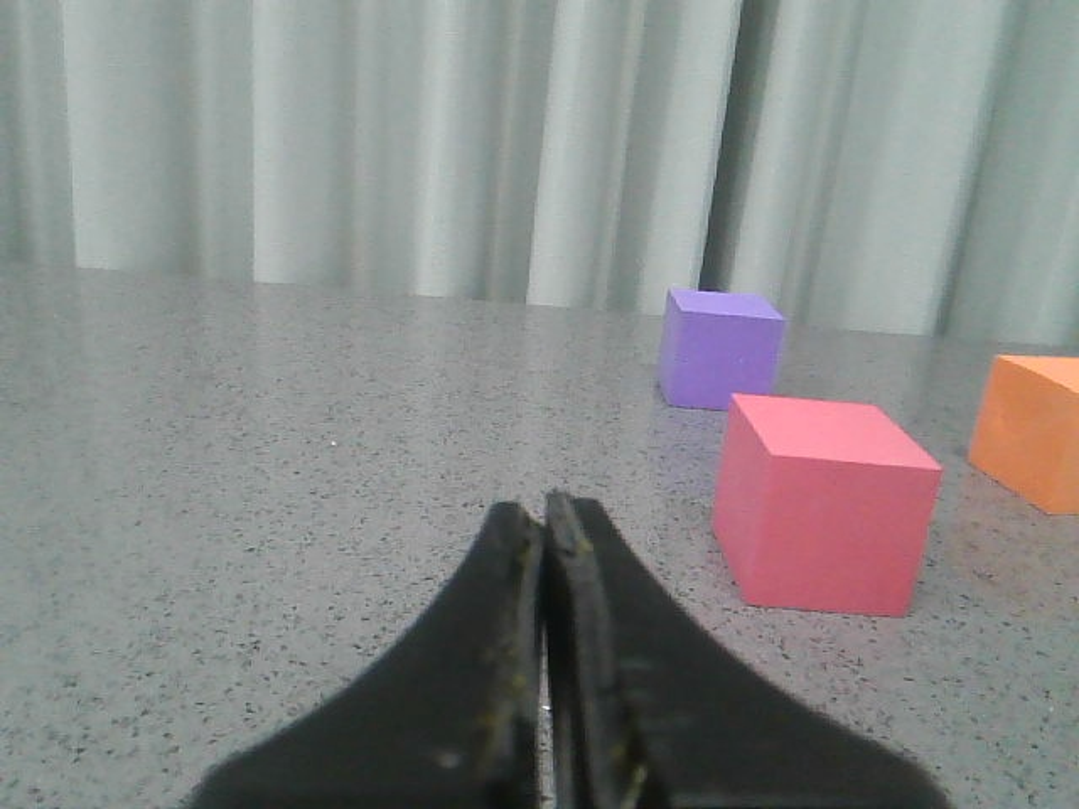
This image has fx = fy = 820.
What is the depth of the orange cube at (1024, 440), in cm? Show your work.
Actual span ≈ 7.0 cm
Edges: (1024, 356), (1024, 496)
Apparent span = 496 - 356 = 140 px
Distance = focal length × actual span / apparent span = 820 × 7.0 / 140 = 41.0 cm
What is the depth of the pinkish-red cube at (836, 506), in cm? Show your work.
Actual span ≈ 8.3 cm
Edges: (715, 496), (930, 514)
Apparent span = √((930 - 715)² + (514 - 496)²) = 216 px
Distance = focal length × actual span / apparent span = 820 × 8.3 / 216 = 31.5 cm
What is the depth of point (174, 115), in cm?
68.4
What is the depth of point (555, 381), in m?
0.523
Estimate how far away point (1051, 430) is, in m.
0.402
